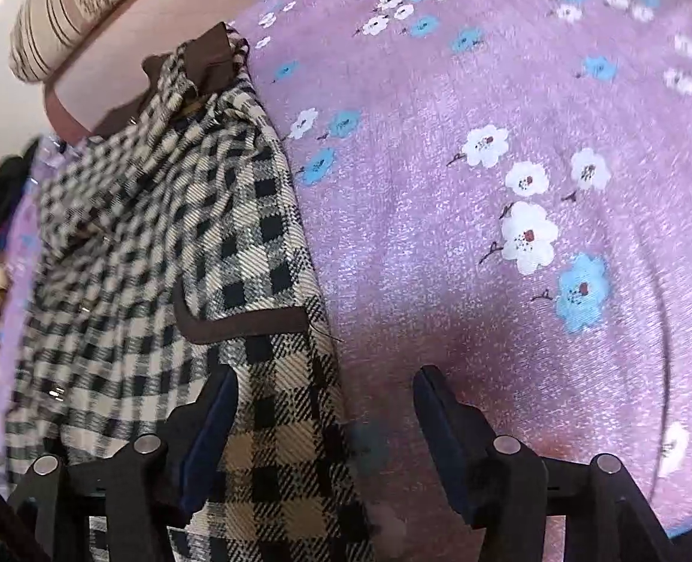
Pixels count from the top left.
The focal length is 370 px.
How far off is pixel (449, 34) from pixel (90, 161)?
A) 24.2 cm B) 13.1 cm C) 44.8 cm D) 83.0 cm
C) 44.8 cm

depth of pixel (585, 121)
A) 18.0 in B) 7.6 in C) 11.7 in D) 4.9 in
D) 4.9 in

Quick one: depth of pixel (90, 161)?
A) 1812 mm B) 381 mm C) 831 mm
B) 381 mm

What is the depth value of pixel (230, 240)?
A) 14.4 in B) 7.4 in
B) 7.4 in

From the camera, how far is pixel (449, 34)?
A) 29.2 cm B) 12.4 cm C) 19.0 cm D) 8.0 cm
C) 19.0 cm

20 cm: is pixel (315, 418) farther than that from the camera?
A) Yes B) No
B) No

